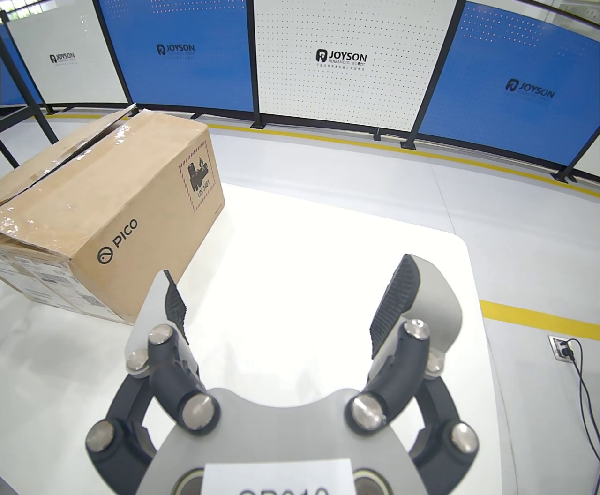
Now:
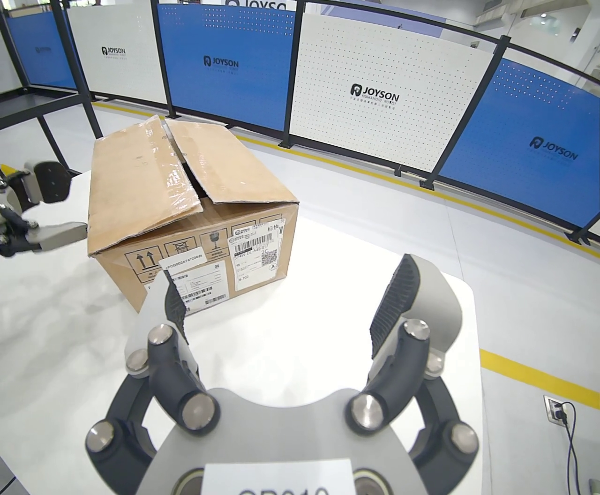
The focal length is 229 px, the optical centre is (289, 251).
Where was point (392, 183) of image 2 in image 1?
[372, 148]
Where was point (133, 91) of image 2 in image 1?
[90, 96]
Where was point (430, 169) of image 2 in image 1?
[409, 128]
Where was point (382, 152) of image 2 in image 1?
[358, 118]
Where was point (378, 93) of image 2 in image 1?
[344, 55]
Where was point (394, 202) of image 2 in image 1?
[378, 168]
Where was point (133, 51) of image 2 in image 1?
[83, 54]
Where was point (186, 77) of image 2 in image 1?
[141, 70]
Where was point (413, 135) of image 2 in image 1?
[388, 96]
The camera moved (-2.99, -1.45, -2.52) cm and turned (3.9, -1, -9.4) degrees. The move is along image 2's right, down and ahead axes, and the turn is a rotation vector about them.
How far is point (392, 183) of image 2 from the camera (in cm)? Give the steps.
In image 1: (372, 148)
Lens distortion: small
With the camera's turn undone = (372, 148) rotated by (-3.9, 1, 9.4) degrees = (389, 180)
Disparity in x = 389 - 392 = -3 px, too small to triangulate
Depth by eye ≈ 205.6 cm
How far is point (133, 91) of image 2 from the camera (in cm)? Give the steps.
In image 1: (90, 96)
Lens distortion: too large to triangulate
Depth by eye ≈ 252.2 cm
